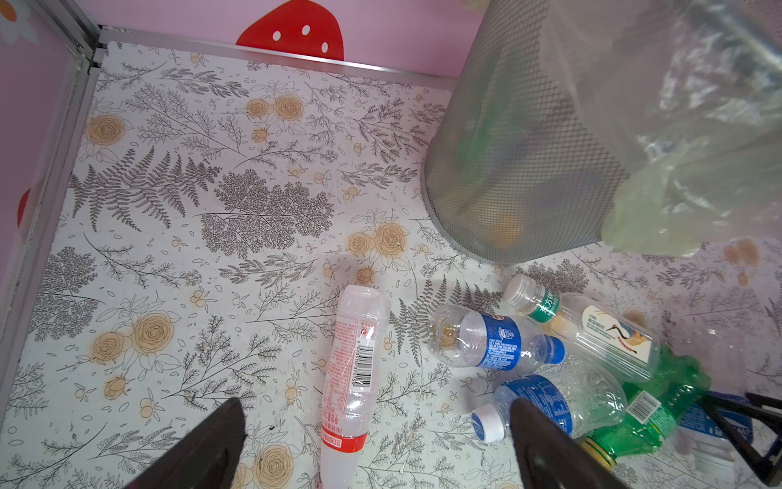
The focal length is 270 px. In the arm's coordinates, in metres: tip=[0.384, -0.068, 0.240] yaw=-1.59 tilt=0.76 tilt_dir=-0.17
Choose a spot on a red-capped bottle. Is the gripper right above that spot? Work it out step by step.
Red-capped bottle: at (353, 363)
Spot straight below the gripper: (350, 370)
Gap right in the image ~ 0.003 m
Gap up in the image ~ 0.005 m
Image right, in the arm's axes = (cos(yaw), sin(yaw)) = (cos(-1.59), sin(-1.59)) = (-0.019, -1.000)
Image up, in the arm's axes = (-sin(yaw), cos(yaw)) = (1.000, -0.019)
Move = gap right * image right + gap up * image up = 0.003 * (-0.019, -1.000) + 0.005 * (1.000, -0.019) = (0.005, -0.003) m
Goal = tip + move = (0.384, -0.068) + (0.005, -0.003) = (0.389, -0.071) m
Distance to move = sqrt(0.005**2 + (-0.003)**2) = 0.006 m
Lined up (within 0.02 m)? 0.006 < 0.02, so yes
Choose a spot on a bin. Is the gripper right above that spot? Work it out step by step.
Bin: at (520, 147)
Spot straight below the gripper: (350, 370)
Gap right in the image ~ 0.114 m
Gap up in the image ~ 0.150 m
Image right, in the arm's axes = (cos(yaw), sin(yaw)) = (cos(-1.59), sin(-1.59)) = (-0.019, -1.000)
Image up, in the arm's axes = (-sin(yaw), cos(yaw)) = (1.000, -0.019)
Move = gap right * image right + gap up * image up = 0.114 * (-0.019, -1.000) + 0.150 * (1.000, -0.019) = (0.148, -0.117) m
Goal = tip + move = (0.384, -0.068) + (0.148, -0.117) = (0.532, -0.185) m
Distance to move = sqrt(0.148**2 + (-0.117)**2) = 0.189 m
Lined up (within 0.02 m)? 0.189 >= 0.02, so no
